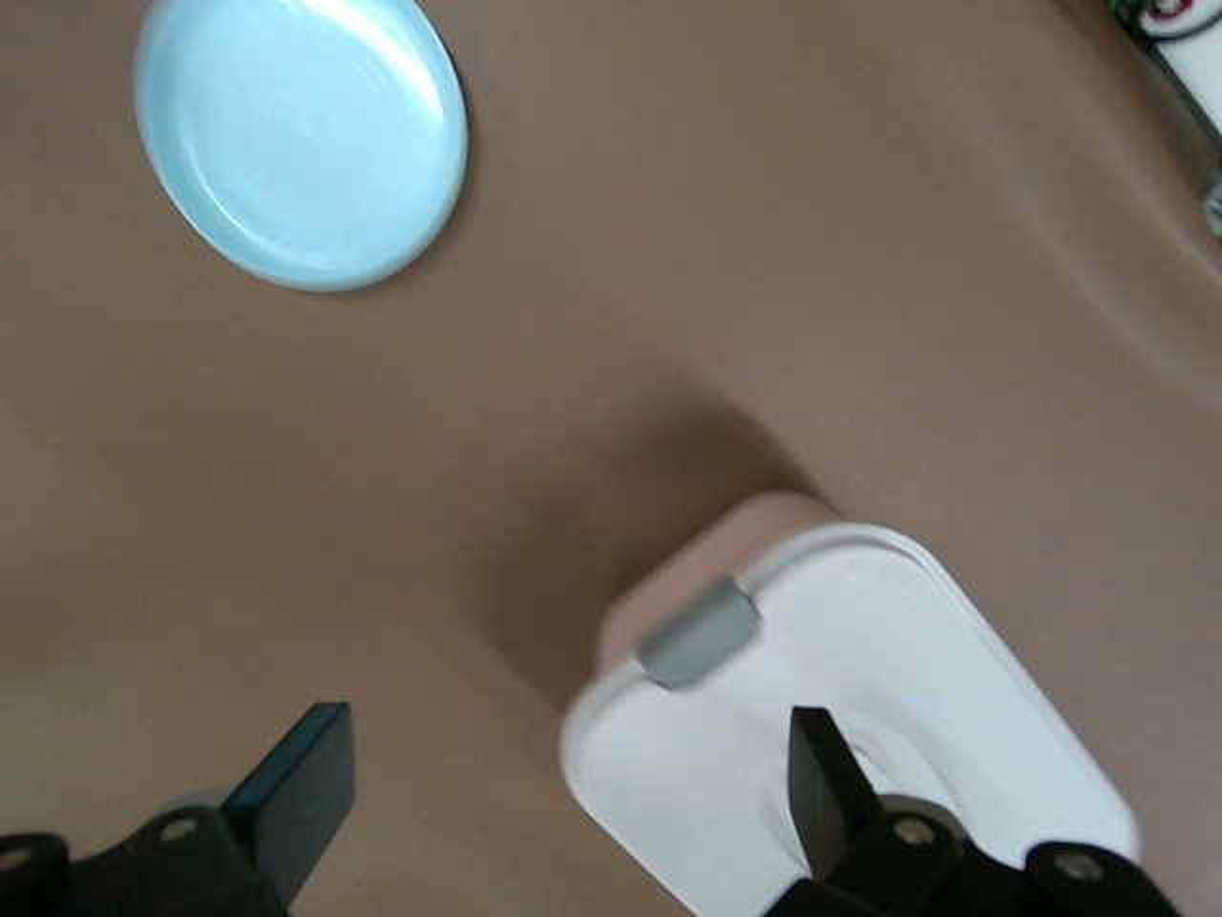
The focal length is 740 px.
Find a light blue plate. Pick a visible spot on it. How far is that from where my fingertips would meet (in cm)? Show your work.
Where the fingertips would meet: at (570, 746), depth ≈ 16.4 cm
Light blue plate: at (302, 123), depth ≈ 44.0 cm
Forward = object depth - fingertip depth = 44.0 - 16.4 = 27.6 cm
Right of the fingertips ≈ -17.8 cm
Down from the fingertips ≈ -26.8 cm
Total distance = √(forward² + right² + down²) = √(27.6² + (-17.8)² + (-26.8)²) = 42.4 cm
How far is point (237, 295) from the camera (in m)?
0.47
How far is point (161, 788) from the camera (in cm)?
57.4
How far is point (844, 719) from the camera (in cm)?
40.4
